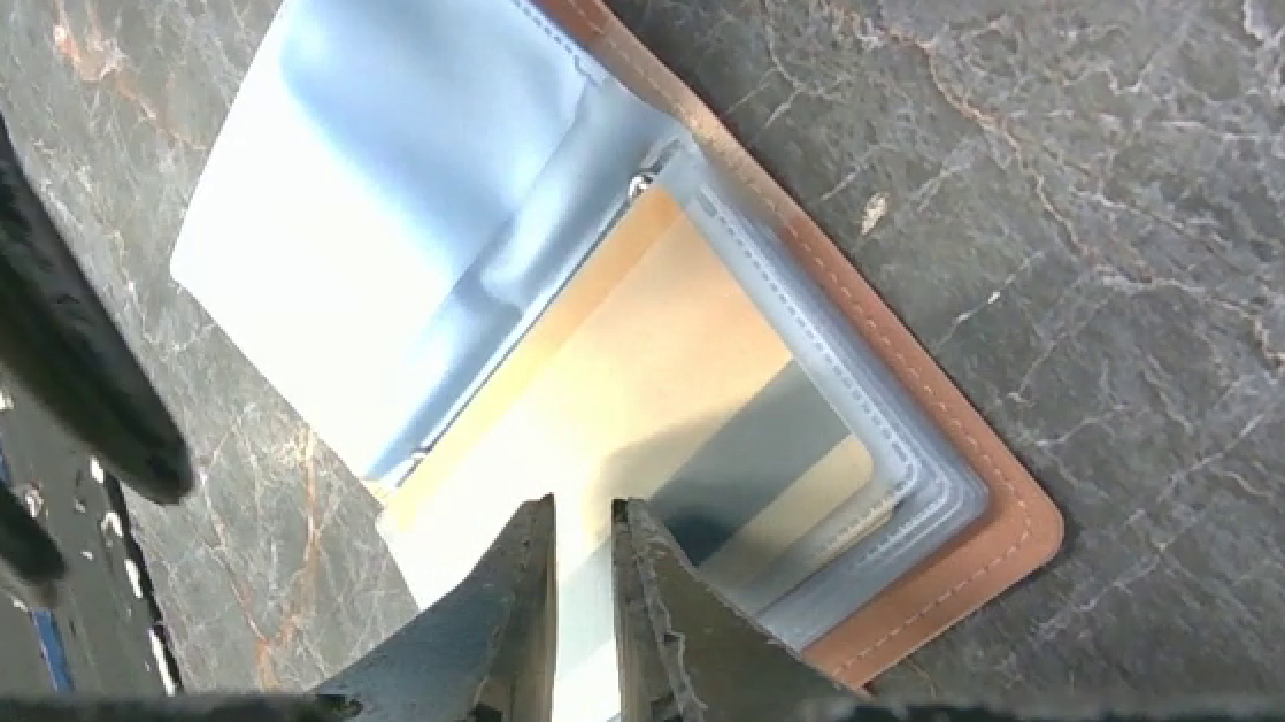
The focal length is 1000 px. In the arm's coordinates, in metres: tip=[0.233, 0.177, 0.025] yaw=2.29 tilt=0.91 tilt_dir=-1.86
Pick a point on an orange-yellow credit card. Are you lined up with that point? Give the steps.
Orange-yellow credit card: at (660, 382)
Spot straight below the gripper: (661, 491)
Offset right in the image ≈ 0.006 m
Offset up in the image ≈ 0.020 m
Image right, in the arm's axes = (cos(yaw), sin(yaw)) = (cos(2.29), sin(2.29)) = (-0.659, 0.752)
Image up, in the arm's axes = (-sin(yaw), cos(yaw)) = (-0.752, -0.659)
Move = offset right × image right + offset up × image up = 0.006 × (-0.659, 0.752) + 0.020 × (-0.752, -0.659) = (-0.019, -0.009) m
New position = tip + move = (0.233, 0.177) + (-0.019, -0.009) = (0.214, 0.168) m
Length of the move = √((-0.019)² + (-0.009)²) = 0.021 m
Lined up (within 0.02 m)? 0.021 ≥ 0.02, so no
